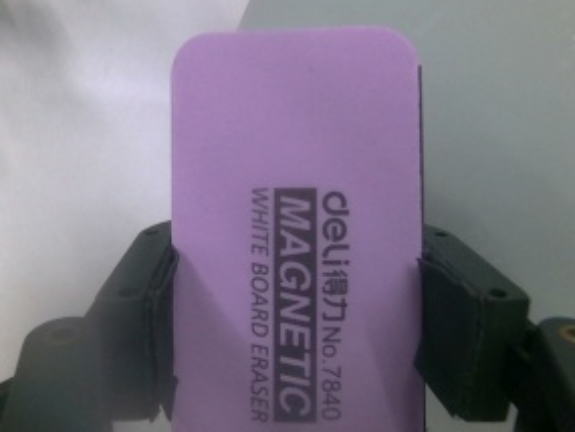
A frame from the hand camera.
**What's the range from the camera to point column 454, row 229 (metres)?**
approx. 0.149 m

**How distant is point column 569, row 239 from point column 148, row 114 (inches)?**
approx. 8.3 in

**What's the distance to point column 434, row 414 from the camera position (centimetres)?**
approx. 16.0 cm

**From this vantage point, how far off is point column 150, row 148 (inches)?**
approx. 9.3 in

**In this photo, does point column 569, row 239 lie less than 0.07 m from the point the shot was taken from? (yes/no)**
no

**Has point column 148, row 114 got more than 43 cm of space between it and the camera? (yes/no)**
no

